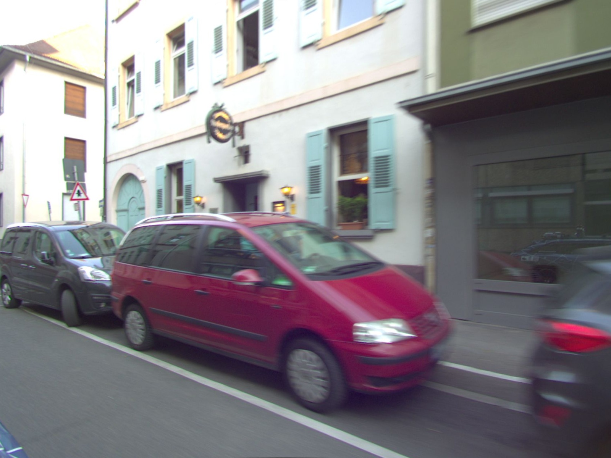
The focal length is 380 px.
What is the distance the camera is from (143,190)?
39.2ft

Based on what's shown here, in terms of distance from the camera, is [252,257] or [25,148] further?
[25,148]

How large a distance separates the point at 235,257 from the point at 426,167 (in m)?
3.58

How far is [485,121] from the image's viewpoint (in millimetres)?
5796

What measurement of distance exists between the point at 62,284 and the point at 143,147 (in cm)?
658

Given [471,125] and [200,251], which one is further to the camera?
[471,125]

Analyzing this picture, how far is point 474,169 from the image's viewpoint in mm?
5866

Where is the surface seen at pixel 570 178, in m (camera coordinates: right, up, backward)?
(6.35, 1.20, -9.52)

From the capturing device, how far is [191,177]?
10228 mm

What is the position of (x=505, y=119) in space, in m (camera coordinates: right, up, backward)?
(2.83, 1.51, -5.55)

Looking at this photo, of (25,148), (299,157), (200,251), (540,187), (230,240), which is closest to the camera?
(200,251)

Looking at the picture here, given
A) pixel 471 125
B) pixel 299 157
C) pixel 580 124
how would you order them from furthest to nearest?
1. pixel 299 157
2. pixel 471 125
3. pixel 580 124

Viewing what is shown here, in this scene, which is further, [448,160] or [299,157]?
[299,157]

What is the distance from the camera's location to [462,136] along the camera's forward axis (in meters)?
5.97

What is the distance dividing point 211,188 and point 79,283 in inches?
175

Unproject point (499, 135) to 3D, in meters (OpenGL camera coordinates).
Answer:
(2.78, 1.30, -5.62)

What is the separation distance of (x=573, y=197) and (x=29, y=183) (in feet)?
84.7

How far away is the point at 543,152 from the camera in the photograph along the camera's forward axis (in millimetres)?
5325

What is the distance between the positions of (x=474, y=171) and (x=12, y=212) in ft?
81.1

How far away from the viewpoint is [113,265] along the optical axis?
5.31 metres

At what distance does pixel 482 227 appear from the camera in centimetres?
590

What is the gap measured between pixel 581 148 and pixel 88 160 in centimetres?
2640

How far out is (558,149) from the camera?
5220mm
